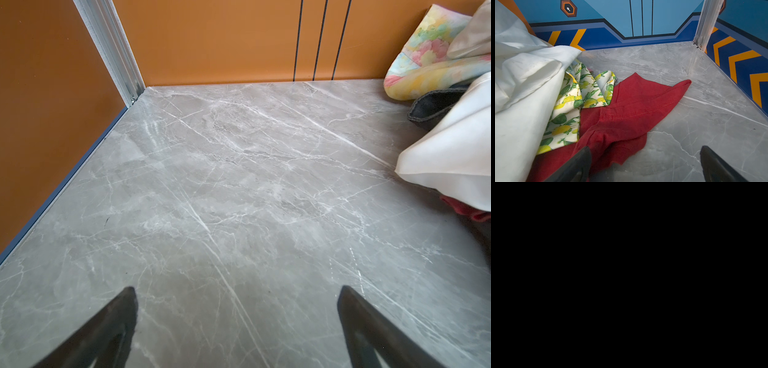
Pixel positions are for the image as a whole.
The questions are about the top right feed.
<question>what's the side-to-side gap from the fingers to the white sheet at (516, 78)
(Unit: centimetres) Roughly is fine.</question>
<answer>16 cm left or so.</answer>
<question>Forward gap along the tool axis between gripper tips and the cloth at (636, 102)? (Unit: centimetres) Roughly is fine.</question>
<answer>12 cm.</answer>
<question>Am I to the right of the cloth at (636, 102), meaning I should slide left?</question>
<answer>Yep.</answer>
